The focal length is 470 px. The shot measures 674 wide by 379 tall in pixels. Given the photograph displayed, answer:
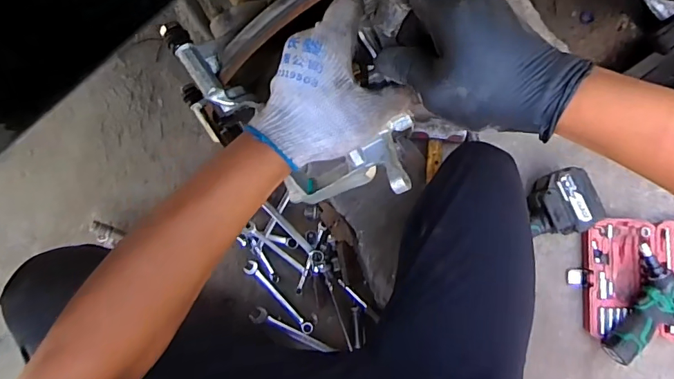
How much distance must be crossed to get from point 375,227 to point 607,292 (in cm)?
52.7

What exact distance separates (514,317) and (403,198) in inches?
14.08

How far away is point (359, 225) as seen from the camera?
1.020 meters

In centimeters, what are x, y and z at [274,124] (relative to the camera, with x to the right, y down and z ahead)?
(-5.4, -5.6, 40.2)

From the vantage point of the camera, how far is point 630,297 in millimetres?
1045

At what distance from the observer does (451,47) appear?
0.325 metres

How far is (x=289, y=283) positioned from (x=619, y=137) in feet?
2.713

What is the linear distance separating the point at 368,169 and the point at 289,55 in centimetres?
14.0

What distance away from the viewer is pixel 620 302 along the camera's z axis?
40.93 inches

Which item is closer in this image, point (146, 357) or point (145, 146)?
point (146, 357)

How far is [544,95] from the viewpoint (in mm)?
314

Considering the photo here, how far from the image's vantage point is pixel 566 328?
1047 mm

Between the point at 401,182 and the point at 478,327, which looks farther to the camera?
the point at 478,327

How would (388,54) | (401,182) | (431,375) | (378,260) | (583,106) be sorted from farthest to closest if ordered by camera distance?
(378,260) > (431,375) > (401,182) > (388,54) > (583,106)

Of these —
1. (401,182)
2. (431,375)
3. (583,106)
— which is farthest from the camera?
(431,375)

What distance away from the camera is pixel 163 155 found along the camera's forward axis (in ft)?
3.525

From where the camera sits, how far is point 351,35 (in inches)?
15.25

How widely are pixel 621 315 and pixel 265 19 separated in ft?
3.305

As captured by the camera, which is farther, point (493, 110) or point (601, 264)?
point (601, 264)

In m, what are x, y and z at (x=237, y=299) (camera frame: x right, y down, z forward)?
(-0.219, 0.240, 1.027)

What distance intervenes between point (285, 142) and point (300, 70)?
0.200ft

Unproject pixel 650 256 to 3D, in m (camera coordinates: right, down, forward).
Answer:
(0.673, 0.143, 1.019)

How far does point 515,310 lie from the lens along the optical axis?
28.89 inches
